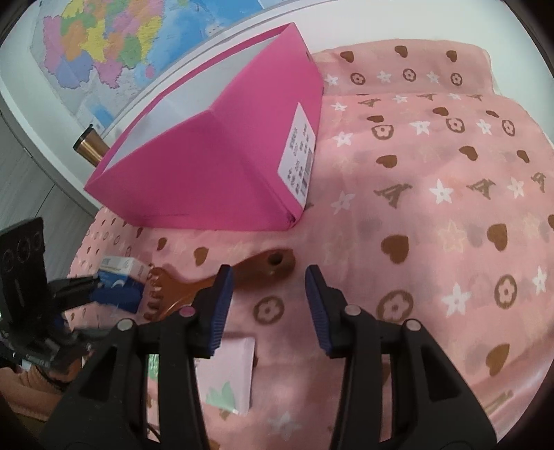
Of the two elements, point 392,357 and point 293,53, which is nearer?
point 392,357

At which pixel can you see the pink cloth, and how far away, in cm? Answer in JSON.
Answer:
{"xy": [433, 208], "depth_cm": 11.1}

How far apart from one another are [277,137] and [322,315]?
0.100m

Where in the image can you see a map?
(111, 45)

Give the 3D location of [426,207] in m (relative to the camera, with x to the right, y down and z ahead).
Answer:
(0.104, -0.008, 0.114)

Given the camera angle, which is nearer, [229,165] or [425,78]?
[229,165]

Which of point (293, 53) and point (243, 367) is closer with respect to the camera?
point (243, 367)

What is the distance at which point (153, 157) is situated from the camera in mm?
111

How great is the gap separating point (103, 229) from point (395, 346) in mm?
510

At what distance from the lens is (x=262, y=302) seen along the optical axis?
131 mm

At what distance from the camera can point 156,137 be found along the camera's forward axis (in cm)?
9.6

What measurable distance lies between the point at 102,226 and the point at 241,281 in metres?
0.428

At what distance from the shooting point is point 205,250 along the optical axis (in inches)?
7.18

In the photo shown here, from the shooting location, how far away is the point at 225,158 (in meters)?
0.101

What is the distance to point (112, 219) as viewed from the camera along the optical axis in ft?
1.177

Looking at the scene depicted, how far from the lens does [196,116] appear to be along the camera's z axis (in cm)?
8.0

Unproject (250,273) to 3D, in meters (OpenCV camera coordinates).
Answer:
(-0.013, 0.036, 0.139)

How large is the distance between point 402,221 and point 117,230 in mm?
405

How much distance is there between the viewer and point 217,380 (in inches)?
3.79

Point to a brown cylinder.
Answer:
(88, 145)

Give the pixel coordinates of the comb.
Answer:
(218, 281)
